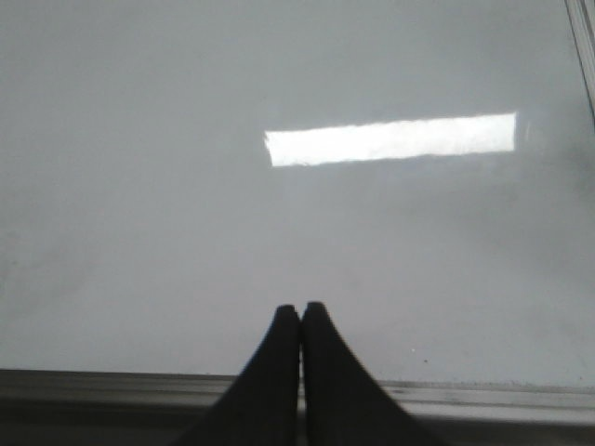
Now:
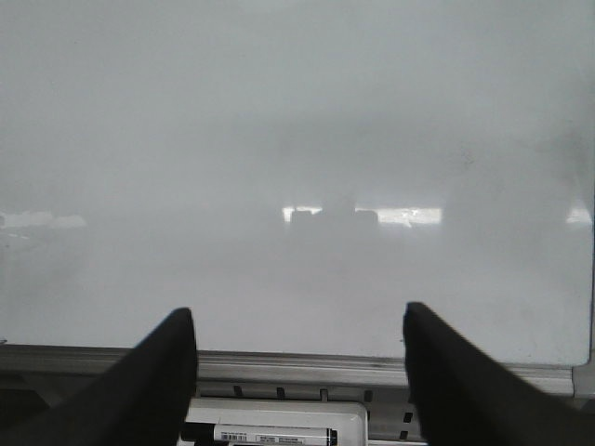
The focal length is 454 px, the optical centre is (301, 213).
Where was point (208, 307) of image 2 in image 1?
[212, 325]
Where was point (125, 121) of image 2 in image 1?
[157, 148]
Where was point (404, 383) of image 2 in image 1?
[433, 416]
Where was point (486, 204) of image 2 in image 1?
[501, 213]
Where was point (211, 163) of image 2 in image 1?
[230, 181]
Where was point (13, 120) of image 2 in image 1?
[59, 150]
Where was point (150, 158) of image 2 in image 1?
[174, 179]
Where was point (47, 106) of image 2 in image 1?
[92, 138]
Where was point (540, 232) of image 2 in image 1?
[562, 240]
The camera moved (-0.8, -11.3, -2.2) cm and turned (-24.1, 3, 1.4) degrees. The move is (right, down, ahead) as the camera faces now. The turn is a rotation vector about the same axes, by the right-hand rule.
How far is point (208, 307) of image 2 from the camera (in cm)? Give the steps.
Same point in image 1: (212, 325)
Lens distortion: small
Corrected for the turn = (212, 325) rotated by (24.1, -3, -1.4) degrees = (189, 134)
Disparity in y = 134 - 307 = -173 px
Pixels from centre = 134 - 213 = -79 px
Depth = (focal length * move down - pixels from centre * move ahead) / disparity = (454 * (-11.3) - (-79) * (-2.2)) / (-173) = (-5130.2 - 173.8) / (-173) = -5304 / (-173) = 30.7 cm
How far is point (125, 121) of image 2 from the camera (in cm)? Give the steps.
Same point in image 1: (157, 148)
Lens distortion: small
Corrected for the turn = (157, 148) rotated by (24.1, -3, -1.4) degrees = (98, -72)
Disparity in y = -72 - 121 = -193 px
Pixels from centre = -72 - 213 = -285 px
Depth = (focal length * move down - pixels from centre * move ahead) / disparity = (454 * (-11.3) - (-285) * (-2.2)) / (-193) = (-5130.2 - 627) / (-193) = -5757.2 / (-193) = 29.8 cm
